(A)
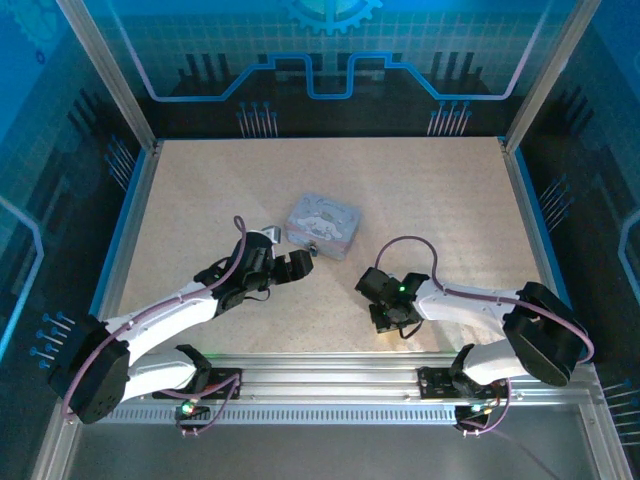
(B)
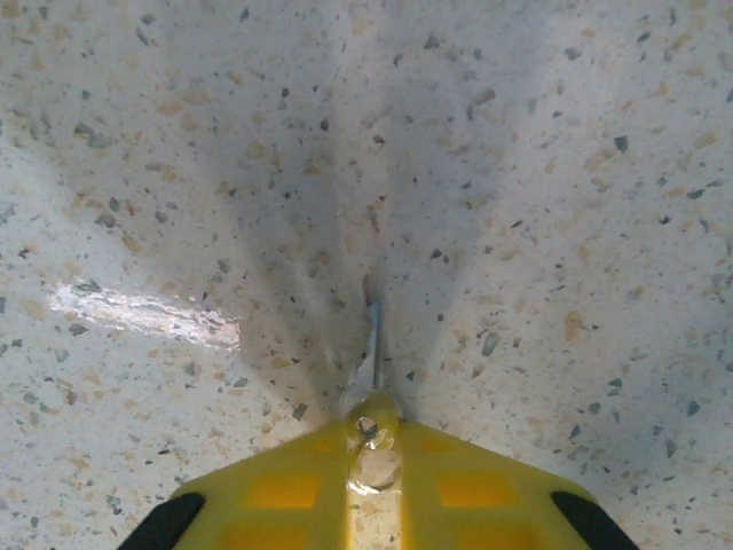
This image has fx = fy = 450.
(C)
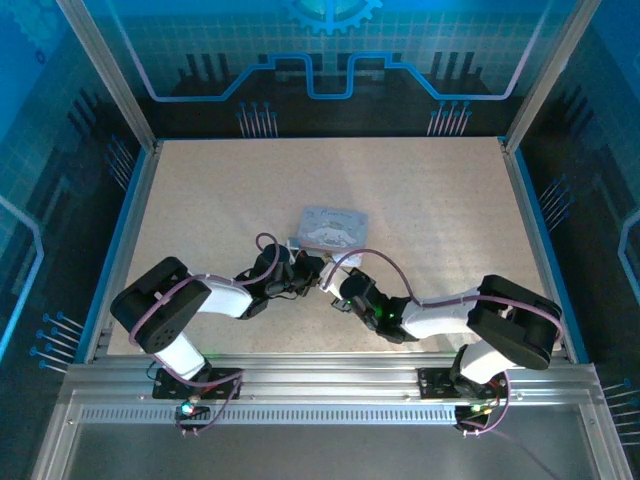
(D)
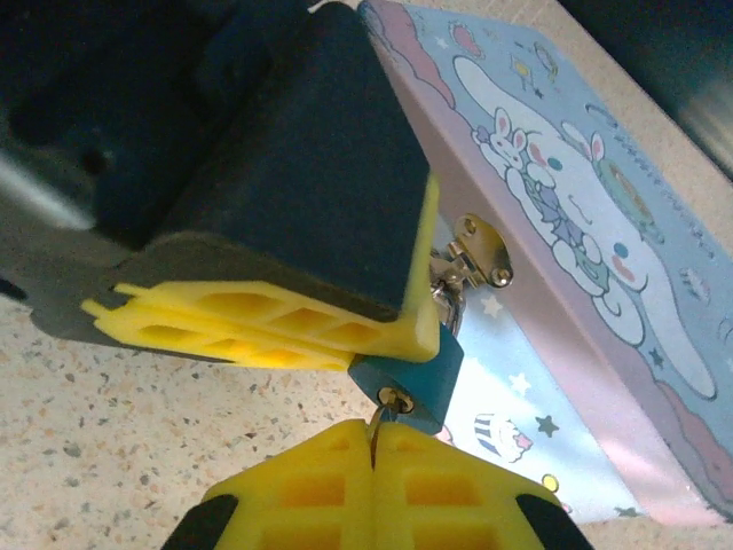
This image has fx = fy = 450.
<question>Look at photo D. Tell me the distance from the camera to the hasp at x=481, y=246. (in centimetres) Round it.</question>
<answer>It's 12 centimeters away.</answer>
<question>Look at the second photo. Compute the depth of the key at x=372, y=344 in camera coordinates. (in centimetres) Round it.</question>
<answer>About 9 centimeters.</answer>
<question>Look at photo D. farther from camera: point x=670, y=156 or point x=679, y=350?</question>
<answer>Point x=670, y=156 is the farther one.</answer>
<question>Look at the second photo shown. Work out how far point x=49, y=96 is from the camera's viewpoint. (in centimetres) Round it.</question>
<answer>Point x=49, y=96 sits about 8 centimeters away.</answer>
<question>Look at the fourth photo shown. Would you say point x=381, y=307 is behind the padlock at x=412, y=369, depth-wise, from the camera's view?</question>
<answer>No</answer>
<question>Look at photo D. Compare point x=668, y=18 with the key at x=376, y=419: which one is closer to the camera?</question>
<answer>the key at x=376, y=419</answer>
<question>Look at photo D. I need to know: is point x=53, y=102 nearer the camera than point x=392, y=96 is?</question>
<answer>Yes</answer>
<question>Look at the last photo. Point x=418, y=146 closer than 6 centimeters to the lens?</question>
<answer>No</answer>
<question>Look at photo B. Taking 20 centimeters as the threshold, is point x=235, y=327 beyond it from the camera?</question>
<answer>No</answer>
